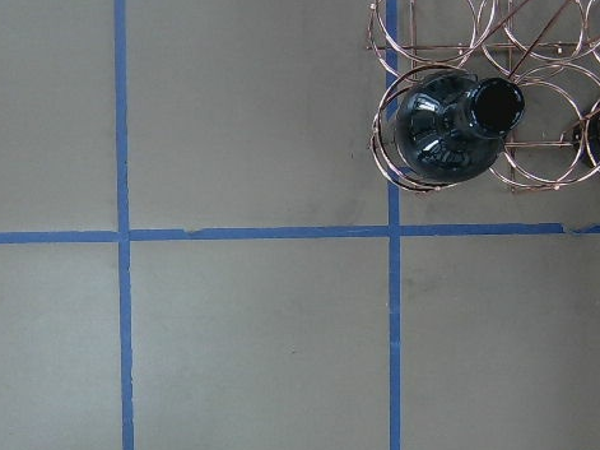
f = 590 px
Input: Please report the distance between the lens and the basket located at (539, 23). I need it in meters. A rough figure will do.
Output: Roughly 0.53 m from the viewpoint.
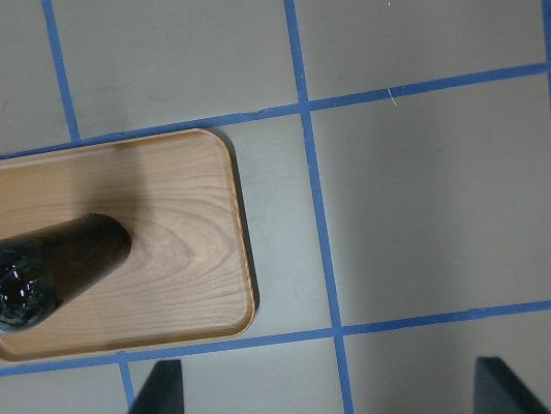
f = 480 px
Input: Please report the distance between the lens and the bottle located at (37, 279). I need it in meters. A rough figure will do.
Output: Roughly 0.36 m from the viewpoint.
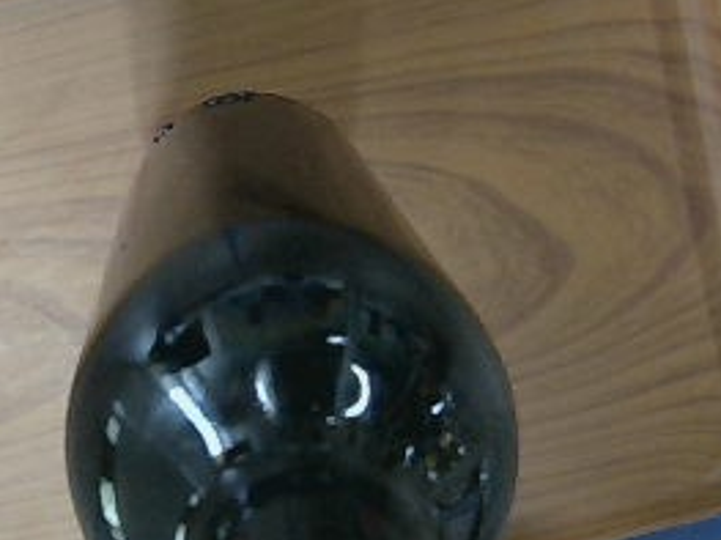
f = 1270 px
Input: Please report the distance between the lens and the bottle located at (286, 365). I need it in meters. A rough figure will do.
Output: Roughly 0.19 m from the viewpoint.
